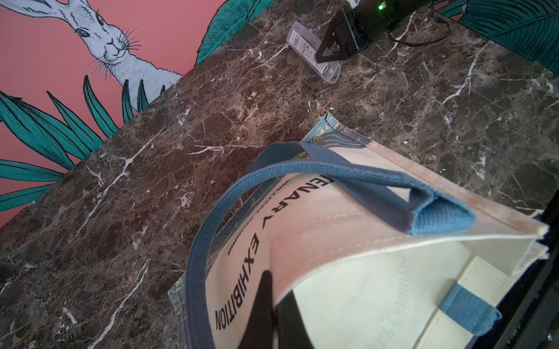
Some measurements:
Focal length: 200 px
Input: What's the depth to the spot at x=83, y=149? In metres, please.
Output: About 0.439 metres
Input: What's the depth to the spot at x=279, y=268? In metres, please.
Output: About 0.089 metres
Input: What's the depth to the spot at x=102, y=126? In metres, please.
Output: About 0.442 metres
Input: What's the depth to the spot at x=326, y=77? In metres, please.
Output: About 0.432 metres
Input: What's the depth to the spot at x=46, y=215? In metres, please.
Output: About 0.409 metres
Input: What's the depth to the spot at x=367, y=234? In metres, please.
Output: About 0.092 metres
